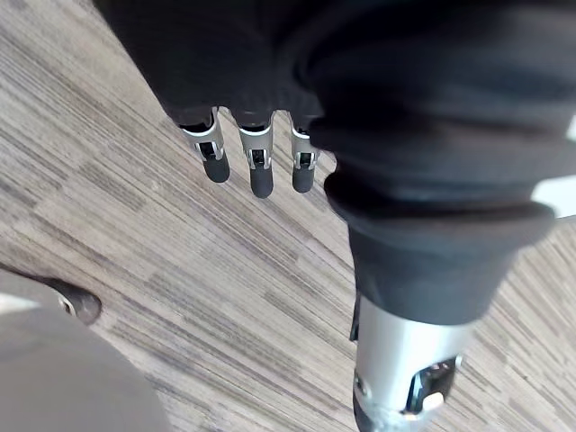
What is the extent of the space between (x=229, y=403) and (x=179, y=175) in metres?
0.459

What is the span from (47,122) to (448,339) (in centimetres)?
62.6

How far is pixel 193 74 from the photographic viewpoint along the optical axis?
0.072 m

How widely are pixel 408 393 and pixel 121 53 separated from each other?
685 mm

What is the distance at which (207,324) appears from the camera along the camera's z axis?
20.92 inches

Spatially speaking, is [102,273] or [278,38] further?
[102,273]

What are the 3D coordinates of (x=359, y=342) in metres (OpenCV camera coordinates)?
(0.019, 0.036, 0.082)

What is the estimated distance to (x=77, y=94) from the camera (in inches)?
18.76

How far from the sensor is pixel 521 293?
3.666ft

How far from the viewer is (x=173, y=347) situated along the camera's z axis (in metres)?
0.500

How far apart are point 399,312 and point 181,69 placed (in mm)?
84

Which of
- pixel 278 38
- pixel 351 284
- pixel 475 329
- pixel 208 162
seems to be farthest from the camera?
pixel 475 329

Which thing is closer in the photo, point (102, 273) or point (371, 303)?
point (371, 303)

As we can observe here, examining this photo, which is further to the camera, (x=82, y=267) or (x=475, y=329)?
(x=475, y=329)

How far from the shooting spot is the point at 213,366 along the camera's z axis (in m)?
0.528

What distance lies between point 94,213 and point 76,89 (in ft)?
0.734

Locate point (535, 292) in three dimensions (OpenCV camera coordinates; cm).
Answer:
(105.6, 29.5, 118.4)

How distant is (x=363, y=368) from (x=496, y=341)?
119.2 centimetres

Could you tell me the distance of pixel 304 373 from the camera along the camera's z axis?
61.2cm

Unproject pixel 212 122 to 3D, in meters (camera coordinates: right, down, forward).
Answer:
(-0.039, -0.048, 0.129)

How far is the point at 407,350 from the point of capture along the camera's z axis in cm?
7.1

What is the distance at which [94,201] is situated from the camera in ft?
1.538

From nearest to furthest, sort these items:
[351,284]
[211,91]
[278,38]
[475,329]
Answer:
1. [278,38]
2. [211,91]
3. [351,284]
4. [475,329]
